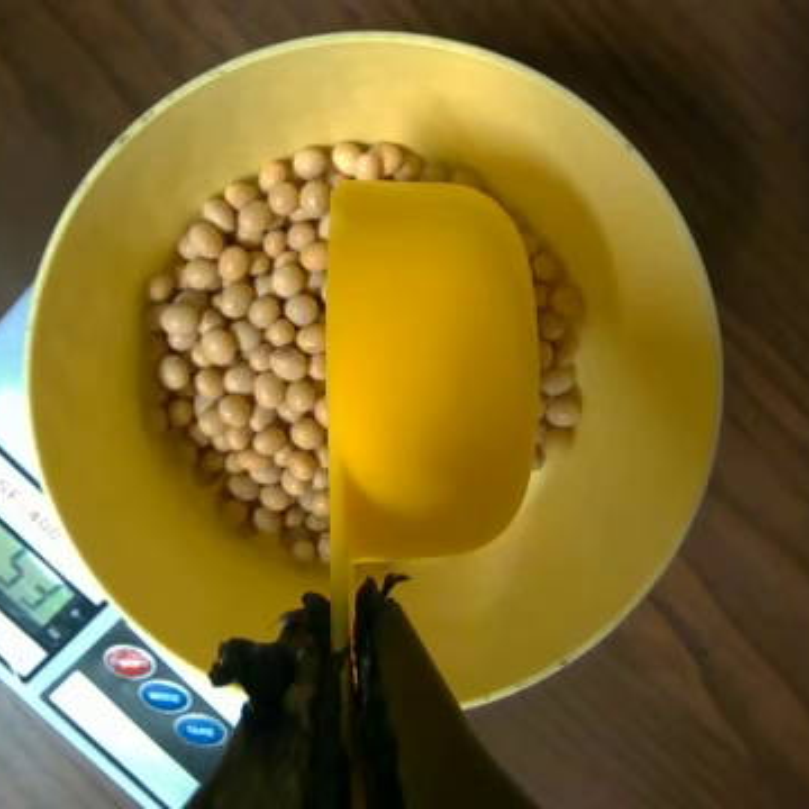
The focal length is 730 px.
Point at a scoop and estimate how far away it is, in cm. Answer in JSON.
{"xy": [432, 360], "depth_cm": 10.0}
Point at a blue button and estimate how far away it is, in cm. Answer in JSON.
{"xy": [198, 729], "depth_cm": 20.9}
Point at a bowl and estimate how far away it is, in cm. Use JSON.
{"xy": [513, 605], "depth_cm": 14.5}
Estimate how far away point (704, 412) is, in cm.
12.0
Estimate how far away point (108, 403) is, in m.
0.143
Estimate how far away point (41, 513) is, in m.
0.198
